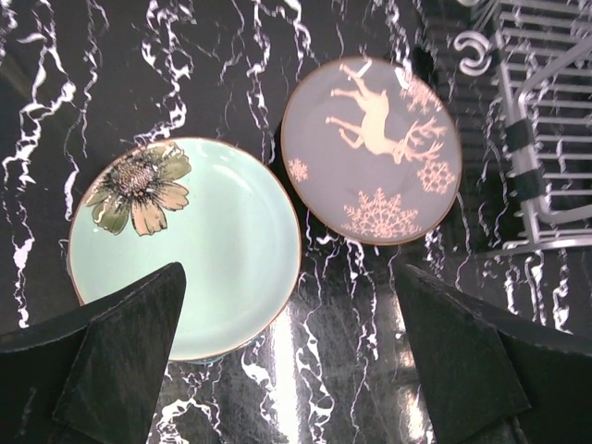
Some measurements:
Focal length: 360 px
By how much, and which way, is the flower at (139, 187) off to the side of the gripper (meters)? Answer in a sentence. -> My estimate is 0.143 metres left.
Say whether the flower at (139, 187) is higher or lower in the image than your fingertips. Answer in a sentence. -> In the image, the flower at (139, 187) appears higher than the fingertips.
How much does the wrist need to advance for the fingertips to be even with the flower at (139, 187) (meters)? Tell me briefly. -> About 0.156 metres along the axis.
